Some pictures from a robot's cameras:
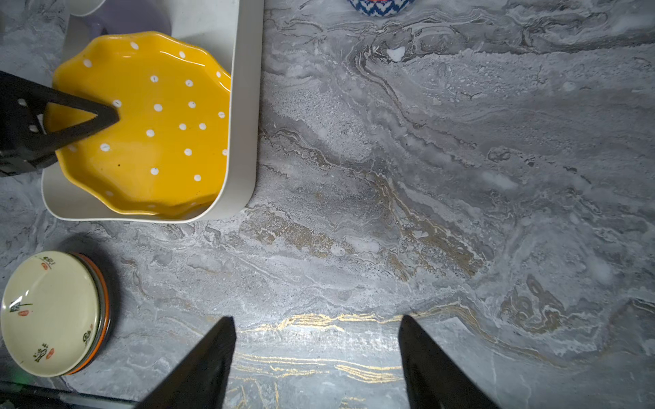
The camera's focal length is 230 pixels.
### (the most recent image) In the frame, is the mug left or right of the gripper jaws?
left

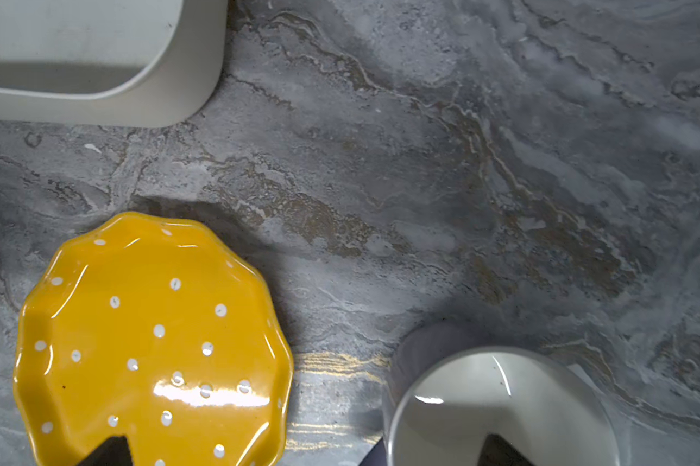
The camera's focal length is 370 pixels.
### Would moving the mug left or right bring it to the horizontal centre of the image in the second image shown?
left

